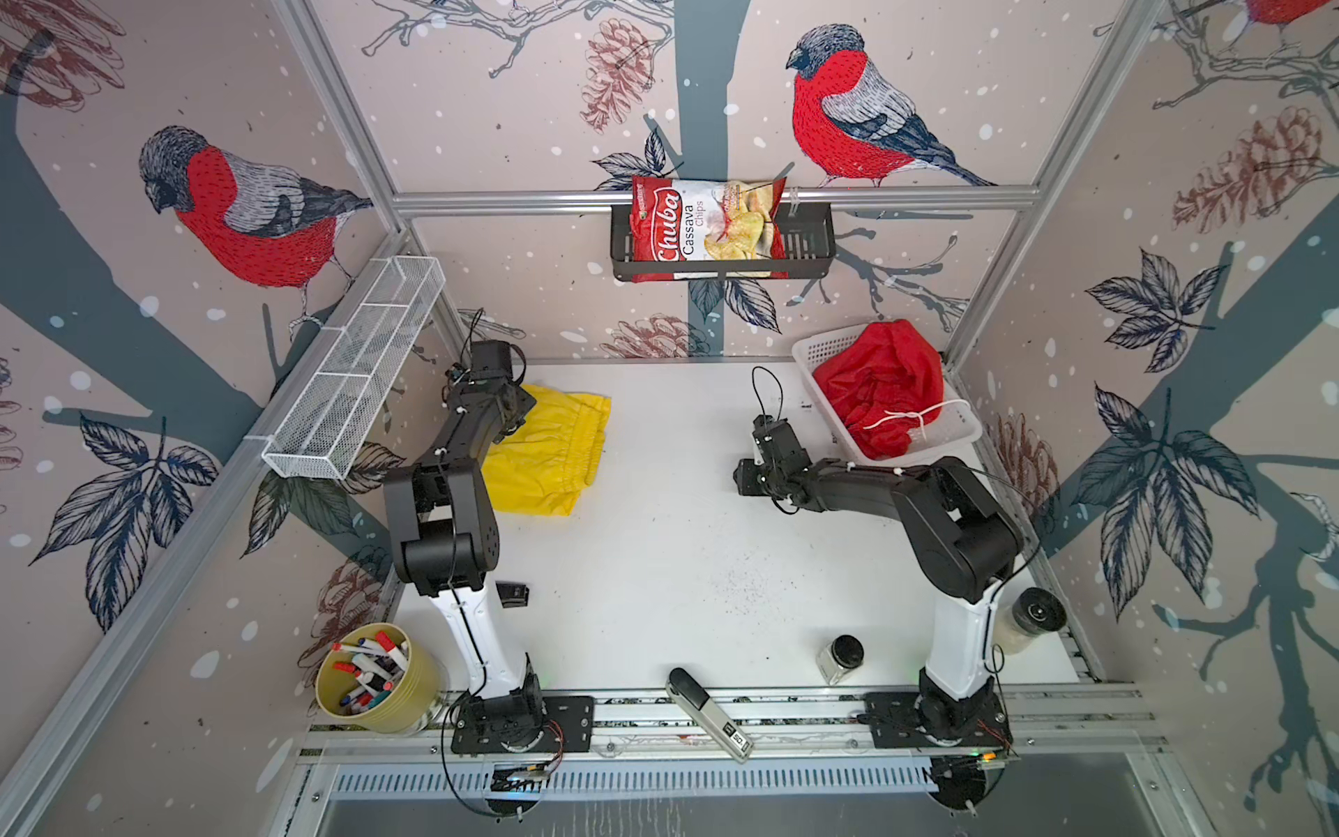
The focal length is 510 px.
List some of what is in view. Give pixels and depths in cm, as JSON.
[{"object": "small black box", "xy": [515, 594], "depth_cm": 84.3}]
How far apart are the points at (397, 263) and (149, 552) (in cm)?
57.6
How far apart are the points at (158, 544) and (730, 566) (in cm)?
75.5
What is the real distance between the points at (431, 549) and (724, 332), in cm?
87.3
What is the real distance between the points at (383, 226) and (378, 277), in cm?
15.5
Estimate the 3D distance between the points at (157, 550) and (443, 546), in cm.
31.6
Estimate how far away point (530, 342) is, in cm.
125.7
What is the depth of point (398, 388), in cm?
101.3
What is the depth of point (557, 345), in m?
1.26
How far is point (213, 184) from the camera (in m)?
0.63
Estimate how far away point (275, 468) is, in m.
0.65
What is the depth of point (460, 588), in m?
0.55
